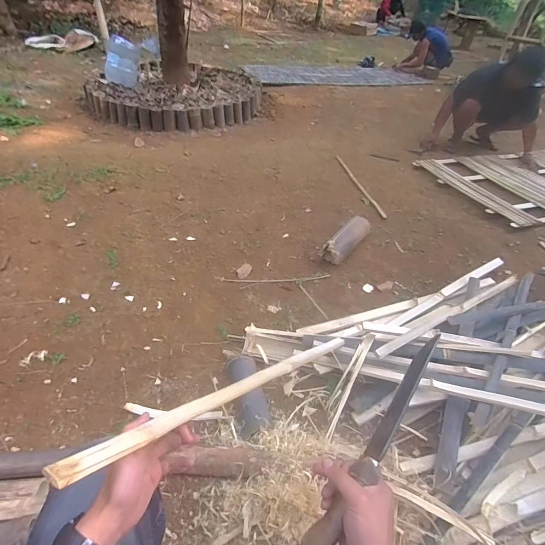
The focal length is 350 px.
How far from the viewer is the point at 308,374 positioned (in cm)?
107.6

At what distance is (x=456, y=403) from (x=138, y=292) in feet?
3.686

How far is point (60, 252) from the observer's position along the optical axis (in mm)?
1466

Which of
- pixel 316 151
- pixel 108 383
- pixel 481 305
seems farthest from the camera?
pixel 316 151

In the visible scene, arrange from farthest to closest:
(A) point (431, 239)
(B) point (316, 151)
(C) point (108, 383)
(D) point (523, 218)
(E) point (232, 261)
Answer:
(B) point (316, 151) > (D) point (523, 218) > (A) point (431, 239) > (E) point (232, 261) > (C) point (108, 383)

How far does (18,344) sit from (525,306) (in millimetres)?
1746

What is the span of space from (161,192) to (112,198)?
0.812 feet

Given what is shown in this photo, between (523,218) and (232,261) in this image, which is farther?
(523,218)

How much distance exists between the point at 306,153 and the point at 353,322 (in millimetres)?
1653

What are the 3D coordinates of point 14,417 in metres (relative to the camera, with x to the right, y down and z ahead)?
(-0.676, 0.380, 0.917)

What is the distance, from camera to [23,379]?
0.997 m

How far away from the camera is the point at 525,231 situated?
6.161 feet

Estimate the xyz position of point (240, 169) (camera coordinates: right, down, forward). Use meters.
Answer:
(-0.211, -0.675, 2.274)

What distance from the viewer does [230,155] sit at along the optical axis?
8.035 ft

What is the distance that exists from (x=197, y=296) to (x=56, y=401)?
55.0 centimetres

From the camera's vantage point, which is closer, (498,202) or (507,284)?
(507,284)

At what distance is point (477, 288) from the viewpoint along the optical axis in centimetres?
135.4

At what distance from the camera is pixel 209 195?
1.978 m

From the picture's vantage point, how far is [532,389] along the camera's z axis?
3.306 ft

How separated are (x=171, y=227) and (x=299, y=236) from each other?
62.5 centimetres

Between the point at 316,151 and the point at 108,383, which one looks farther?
the point at 316,151

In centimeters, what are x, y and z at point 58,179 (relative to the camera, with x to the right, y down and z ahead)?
(-115.9, -50.2, 190.0)

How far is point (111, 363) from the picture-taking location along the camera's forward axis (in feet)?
3.511
